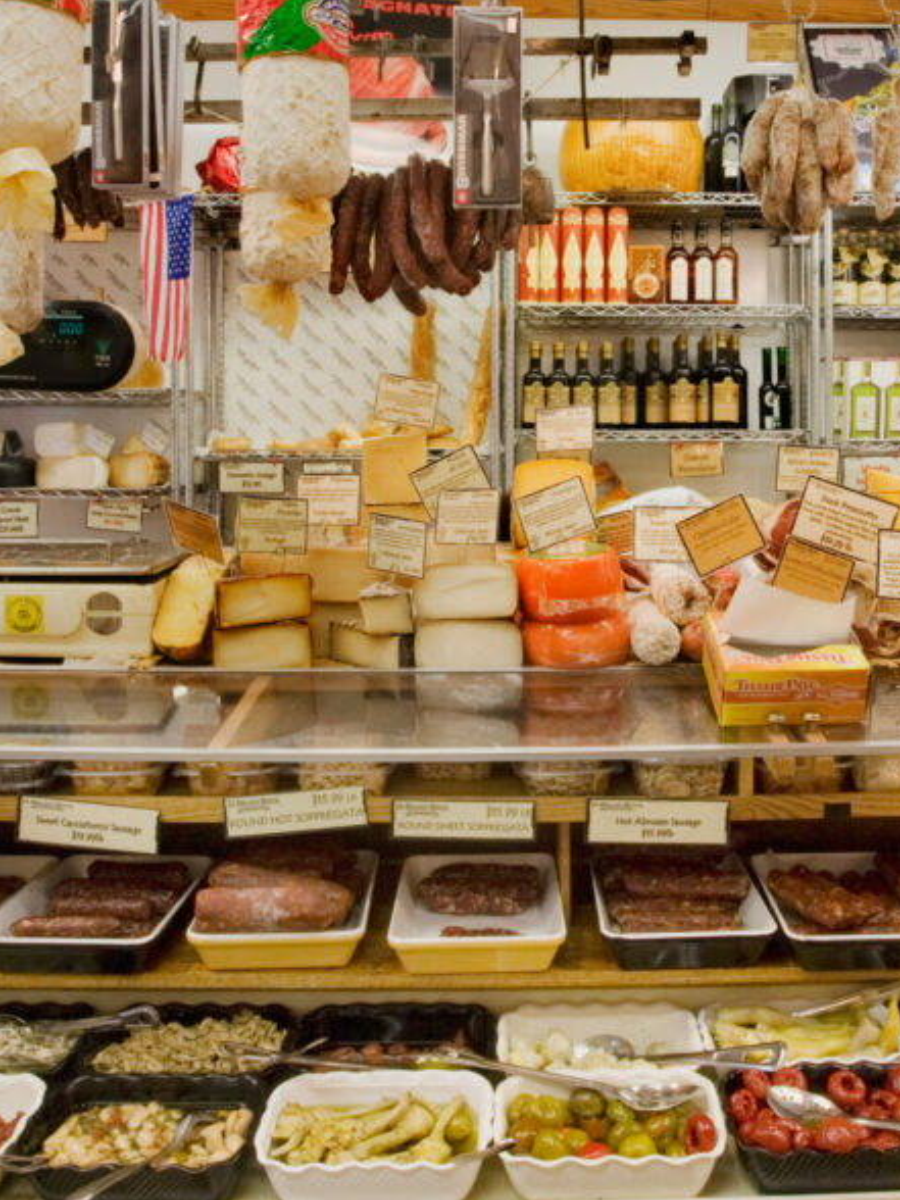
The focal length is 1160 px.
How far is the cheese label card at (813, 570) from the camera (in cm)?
238.1
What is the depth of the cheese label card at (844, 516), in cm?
243.8
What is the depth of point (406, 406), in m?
2.871
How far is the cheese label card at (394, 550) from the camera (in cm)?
254.9
